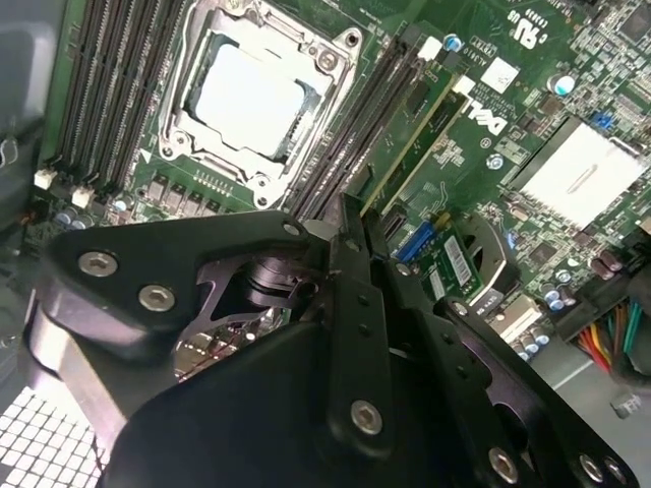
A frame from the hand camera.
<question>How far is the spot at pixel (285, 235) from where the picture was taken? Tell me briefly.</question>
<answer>Roughly 0.110 meters.</answer>
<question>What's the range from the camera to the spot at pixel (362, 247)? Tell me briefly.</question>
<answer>I'd say 0.127 meters.</answer>
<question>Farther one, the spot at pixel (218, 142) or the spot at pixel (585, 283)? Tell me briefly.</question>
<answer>I think the spot at pixel (585, 283).</answer>
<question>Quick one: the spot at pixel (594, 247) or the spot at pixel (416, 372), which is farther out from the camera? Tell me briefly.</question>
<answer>The spot at pixel (594, 247) is the more distant one.</answer>
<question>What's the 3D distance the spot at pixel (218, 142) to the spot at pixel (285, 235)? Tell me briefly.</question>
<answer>It's about 0.112 meters.</answer>
